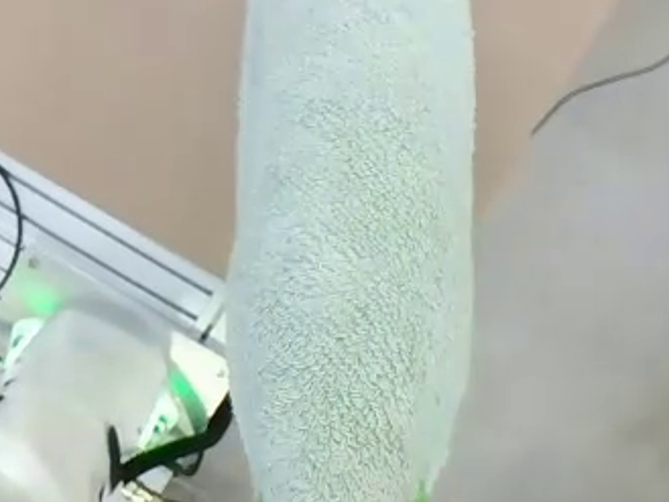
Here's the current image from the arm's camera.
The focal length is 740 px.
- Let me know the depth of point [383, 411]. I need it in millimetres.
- about 114 mm
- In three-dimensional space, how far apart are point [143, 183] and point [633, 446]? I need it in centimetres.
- about 144.9 cm
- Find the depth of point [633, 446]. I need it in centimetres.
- about 158.8 cm
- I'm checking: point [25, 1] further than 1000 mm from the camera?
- nope
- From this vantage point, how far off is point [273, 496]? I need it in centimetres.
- about 10.9 cm
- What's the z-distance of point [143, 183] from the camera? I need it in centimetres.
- about 51.5 cm
